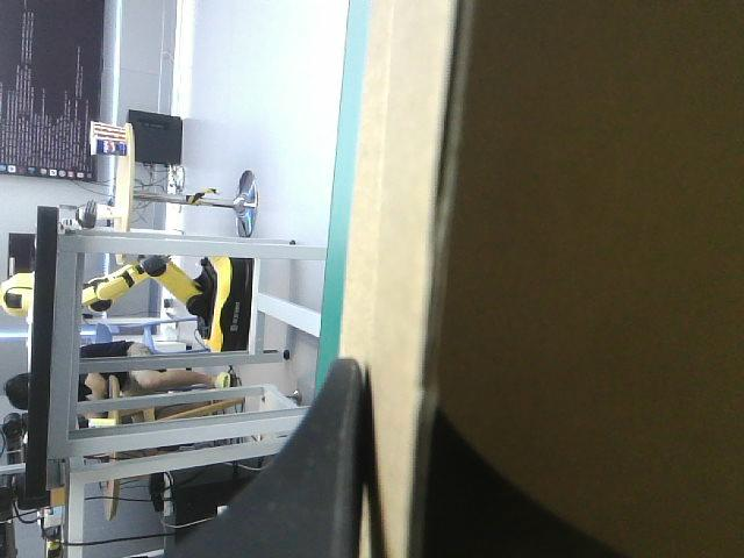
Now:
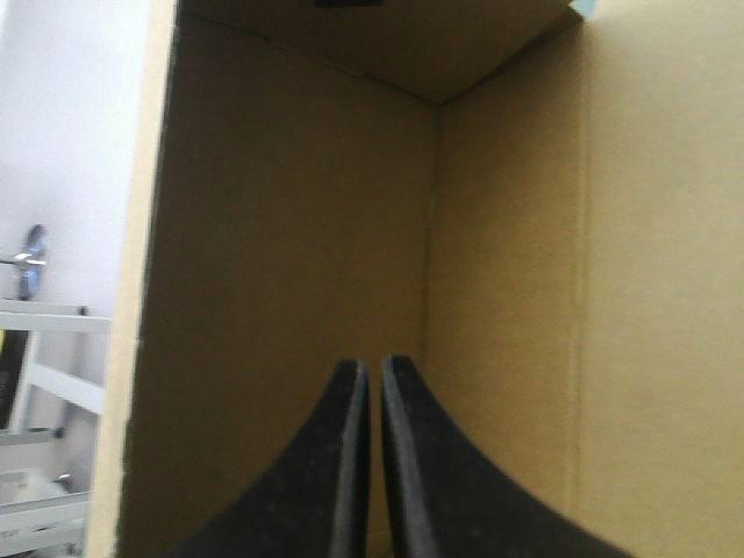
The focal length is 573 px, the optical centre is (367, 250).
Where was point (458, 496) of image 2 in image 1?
on the gripper
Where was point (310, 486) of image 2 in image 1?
on the gripper
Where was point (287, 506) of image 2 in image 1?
on the gripper
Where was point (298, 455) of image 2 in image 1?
on the gripper
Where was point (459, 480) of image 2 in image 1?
on the gripper
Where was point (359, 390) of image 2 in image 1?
on the gripper
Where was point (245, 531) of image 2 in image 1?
on the gripper
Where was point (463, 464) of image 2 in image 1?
on the gripper
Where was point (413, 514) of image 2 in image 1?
on the gripper
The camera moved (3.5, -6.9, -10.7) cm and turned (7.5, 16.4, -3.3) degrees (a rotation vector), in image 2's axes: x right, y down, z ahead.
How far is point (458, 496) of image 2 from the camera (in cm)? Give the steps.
Match in image 1: it moves with the camera, so can't triangulate
Depth ≈ 6.9 cm
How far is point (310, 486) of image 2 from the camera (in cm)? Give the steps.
Match in image 1: it moves with the camera, so can't triangulate
Depth ≈ 7.2 cm
